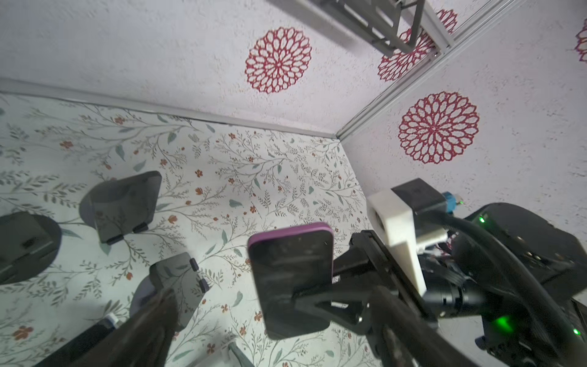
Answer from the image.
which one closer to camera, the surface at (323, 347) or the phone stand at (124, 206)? It looks like the phone stand at (124, 206) is nearer.
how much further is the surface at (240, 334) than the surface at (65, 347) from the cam That's about 6.6 inches.
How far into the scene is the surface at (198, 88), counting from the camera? It's about 19.5 inches away.
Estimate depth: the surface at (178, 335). The surface at (178, 335) sits about 12.4 inches away.
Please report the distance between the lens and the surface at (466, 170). Maybe 23.5 inches.
